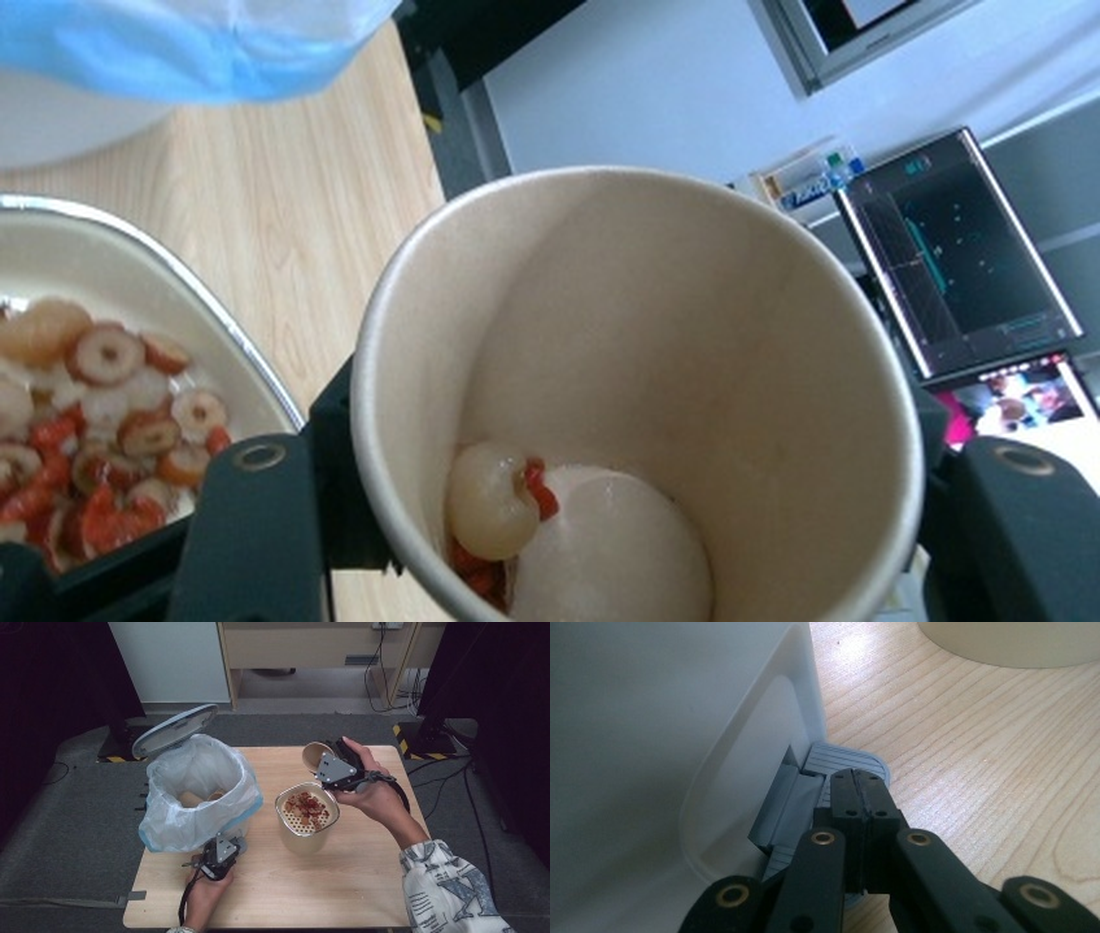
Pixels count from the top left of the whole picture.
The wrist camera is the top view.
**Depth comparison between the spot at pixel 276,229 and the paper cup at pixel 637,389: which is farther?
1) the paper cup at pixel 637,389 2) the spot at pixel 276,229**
2)

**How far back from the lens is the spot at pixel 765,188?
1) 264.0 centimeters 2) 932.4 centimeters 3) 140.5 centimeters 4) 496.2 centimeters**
3)

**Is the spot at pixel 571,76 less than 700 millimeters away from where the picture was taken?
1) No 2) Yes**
1)

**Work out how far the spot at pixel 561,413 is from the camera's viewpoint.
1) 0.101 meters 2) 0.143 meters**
2)

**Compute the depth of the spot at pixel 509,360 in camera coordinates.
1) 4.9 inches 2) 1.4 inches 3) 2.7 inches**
1)

